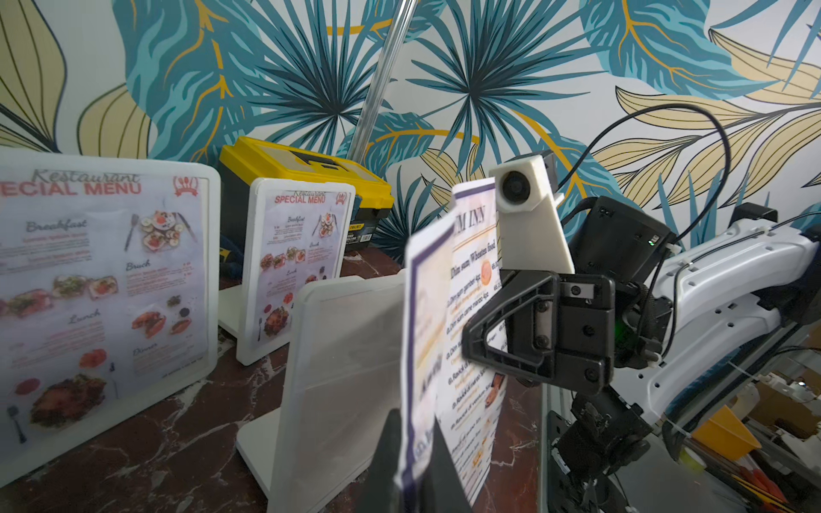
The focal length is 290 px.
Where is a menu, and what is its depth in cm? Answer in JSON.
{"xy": [104, 269], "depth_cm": 22.2}
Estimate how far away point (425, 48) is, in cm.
76.0
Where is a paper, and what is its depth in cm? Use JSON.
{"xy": [429, 328], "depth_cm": 7.9}
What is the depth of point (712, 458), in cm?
65.7
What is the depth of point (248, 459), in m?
0.27
